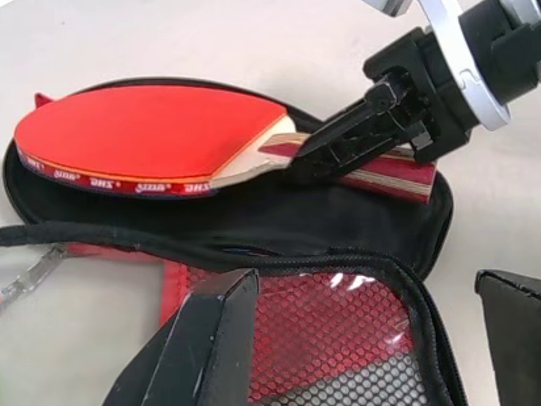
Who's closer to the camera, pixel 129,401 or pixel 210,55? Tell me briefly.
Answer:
Pixel 129,401 is in front.
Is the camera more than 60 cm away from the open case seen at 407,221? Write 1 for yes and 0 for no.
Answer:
0
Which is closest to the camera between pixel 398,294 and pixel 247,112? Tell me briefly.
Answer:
Pixel 398,294, it seems.
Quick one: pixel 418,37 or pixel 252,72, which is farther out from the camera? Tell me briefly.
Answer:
It's pixel 252,72.
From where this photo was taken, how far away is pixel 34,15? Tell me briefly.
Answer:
Roughly 52.1 cm from the viewpoint.
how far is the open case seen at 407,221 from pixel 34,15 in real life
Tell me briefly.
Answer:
Straight line: 42.3 cm.
